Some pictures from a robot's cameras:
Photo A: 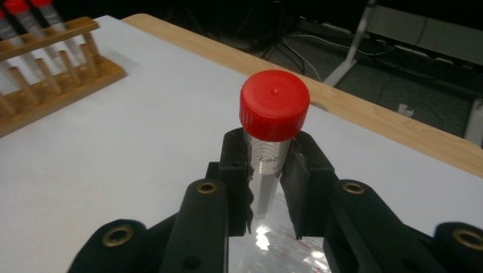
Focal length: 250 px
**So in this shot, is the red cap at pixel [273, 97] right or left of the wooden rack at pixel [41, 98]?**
right

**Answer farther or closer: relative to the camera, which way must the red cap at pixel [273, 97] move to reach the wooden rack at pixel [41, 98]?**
farther

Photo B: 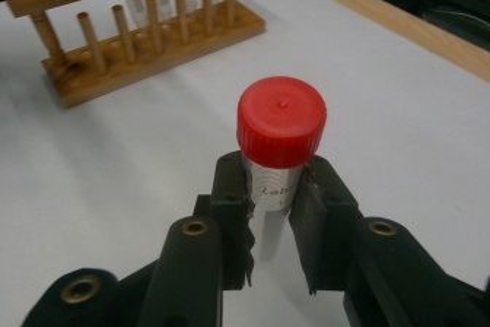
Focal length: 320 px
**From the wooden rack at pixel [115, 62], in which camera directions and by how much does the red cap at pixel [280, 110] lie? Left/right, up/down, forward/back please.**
5.2 inches right, 3.5 inches down, 9.5 inches back

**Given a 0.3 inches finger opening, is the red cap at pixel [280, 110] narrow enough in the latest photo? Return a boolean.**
false

